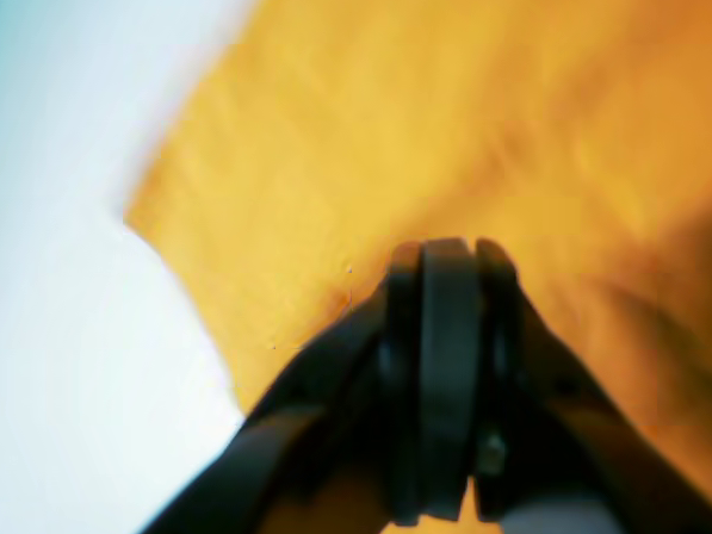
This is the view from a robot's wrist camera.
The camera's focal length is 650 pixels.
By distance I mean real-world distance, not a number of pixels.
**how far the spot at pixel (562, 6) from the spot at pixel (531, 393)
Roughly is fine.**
Approximately 10 cm.

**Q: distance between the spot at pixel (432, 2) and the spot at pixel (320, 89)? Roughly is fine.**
Roughly 5 cm in a straight line.

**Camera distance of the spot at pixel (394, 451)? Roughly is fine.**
Roughly 10 cm from the viewpoint.

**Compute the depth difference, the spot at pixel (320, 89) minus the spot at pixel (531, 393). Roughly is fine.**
Around 12 cm, I think.

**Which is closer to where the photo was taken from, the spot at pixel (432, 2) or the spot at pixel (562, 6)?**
The spot at pixel (562, 6), I think.

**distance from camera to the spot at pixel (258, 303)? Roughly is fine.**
23 cm or so.

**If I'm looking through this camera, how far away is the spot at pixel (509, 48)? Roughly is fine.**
Close to 15 cm.

